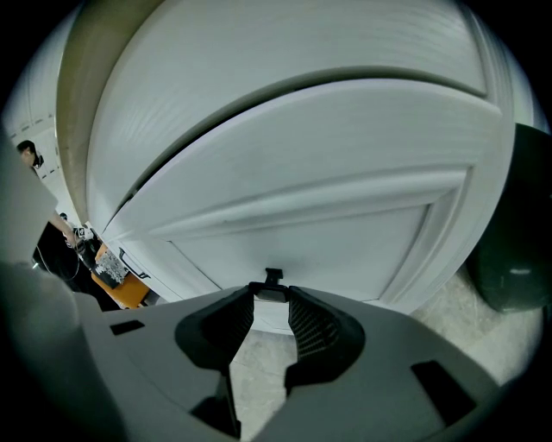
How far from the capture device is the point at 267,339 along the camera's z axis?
460 mm

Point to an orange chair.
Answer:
(131, 294)

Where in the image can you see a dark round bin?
(516, 258)

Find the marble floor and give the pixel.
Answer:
[258, 363]
